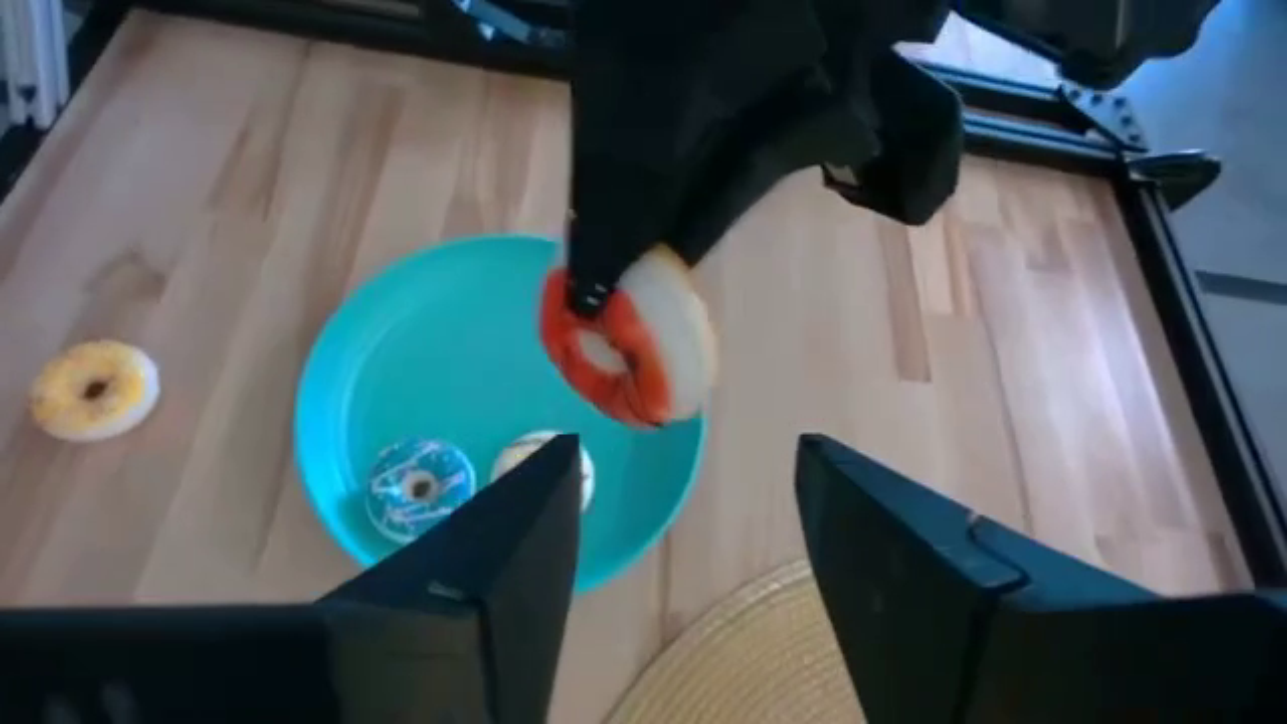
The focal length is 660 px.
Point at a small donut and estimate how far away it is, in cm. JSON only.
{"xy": [95, 389], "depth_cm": 30.2}
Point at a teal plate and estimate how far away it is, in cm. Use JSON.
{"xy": [427, 369], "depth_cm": 34.3}
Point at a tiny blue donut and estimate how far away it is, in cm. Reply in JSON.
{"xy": [423, 483], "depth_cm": 30.5}
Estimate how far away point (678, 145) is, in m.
0.129
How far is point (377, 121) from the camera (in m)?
0.418
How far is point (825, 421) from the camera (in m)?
0.374
